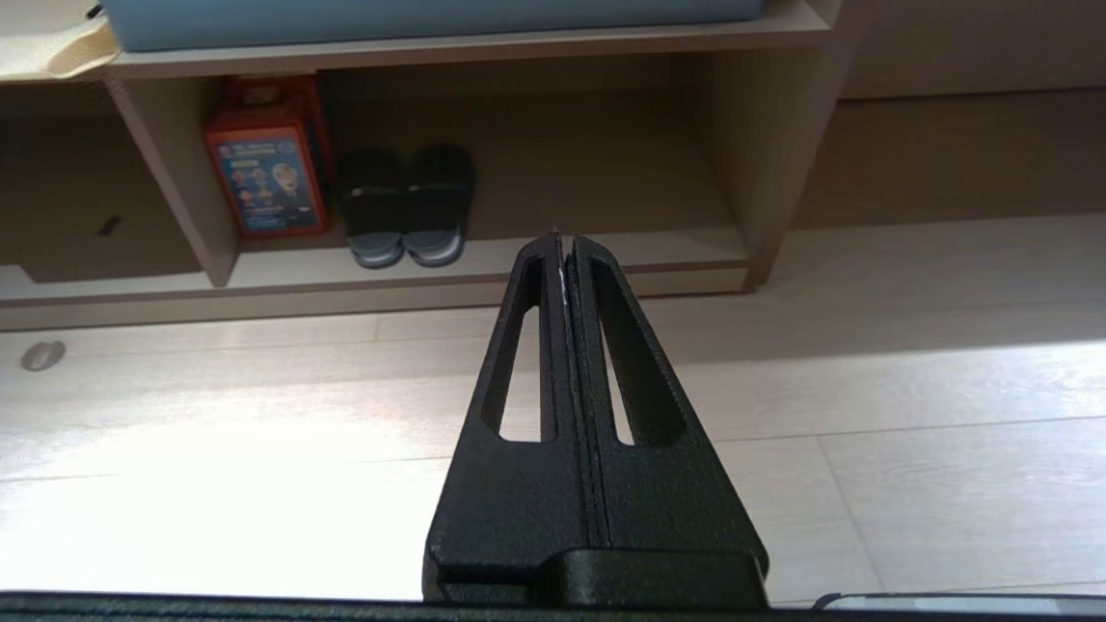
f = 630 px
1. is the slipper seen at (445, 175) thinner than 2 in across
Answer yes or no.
no
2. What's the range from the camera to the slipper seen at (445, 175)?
40.9 in
